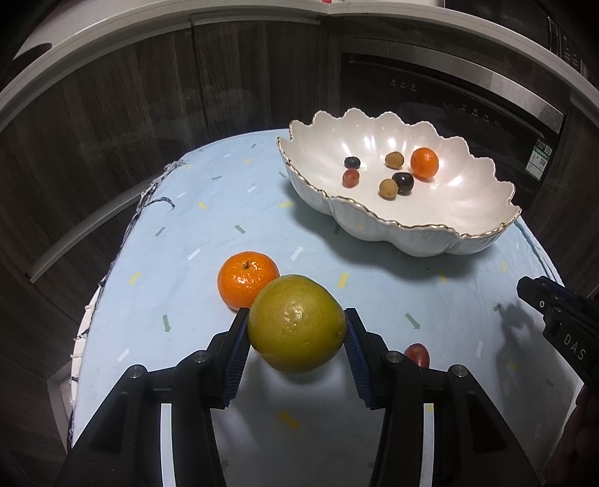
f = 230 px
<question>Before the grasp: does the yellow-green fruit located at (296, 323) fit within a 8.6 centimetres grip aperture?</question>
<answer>yes</answer>
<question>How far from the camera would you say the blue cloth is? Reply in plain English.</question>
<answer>It's roughly 11.2 centimetres from the lens.</answer>
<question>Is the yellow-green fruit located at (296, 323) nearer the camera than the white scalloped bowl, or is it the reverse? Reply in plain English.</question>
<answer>The yellow-green fruit is closest.</answer>
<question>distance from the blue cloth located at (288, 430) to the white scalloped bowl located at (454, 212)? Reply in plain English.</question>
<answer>Estimated: 28.2 centimetres.</answer>
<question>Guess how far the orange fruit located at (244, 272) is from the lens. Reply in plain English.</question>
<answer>Depth: 15.1 centimetres.</answer>
